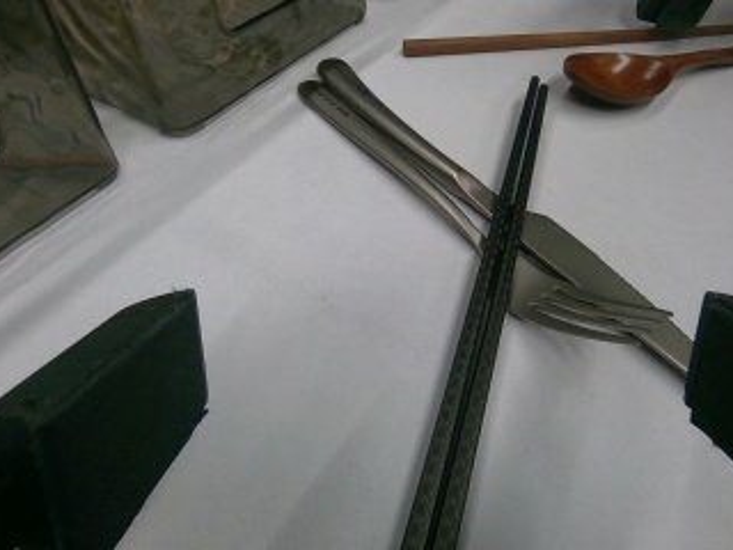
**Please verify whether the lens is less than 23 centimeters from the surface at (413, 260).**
yes

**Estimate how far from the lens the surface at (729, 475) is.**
13.0 centimeters

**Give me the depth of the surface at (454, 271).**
17.5 centimeters

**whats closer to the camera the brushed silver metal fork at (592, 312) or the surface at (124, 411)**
the surface at (124, 411)

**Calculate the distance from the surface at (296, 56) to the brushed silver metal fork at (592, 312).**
19.2 centimeters

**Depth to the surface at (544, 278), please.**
16.8 centimeters

